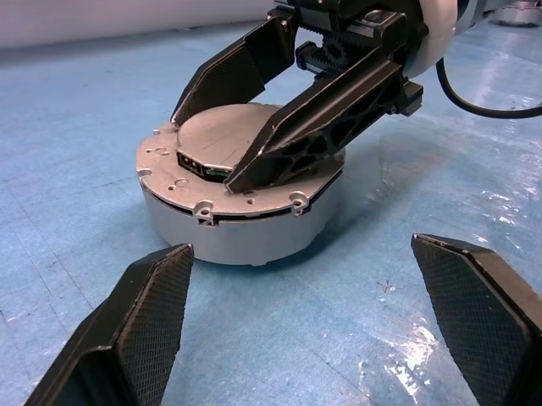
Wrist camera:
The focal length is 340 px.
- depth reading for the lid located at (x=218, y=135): 14.4 cm
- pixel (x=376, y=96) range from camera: 12.4 cm
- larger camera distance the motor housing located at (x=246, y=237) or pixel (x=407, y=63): pixel (x=407, y=63)
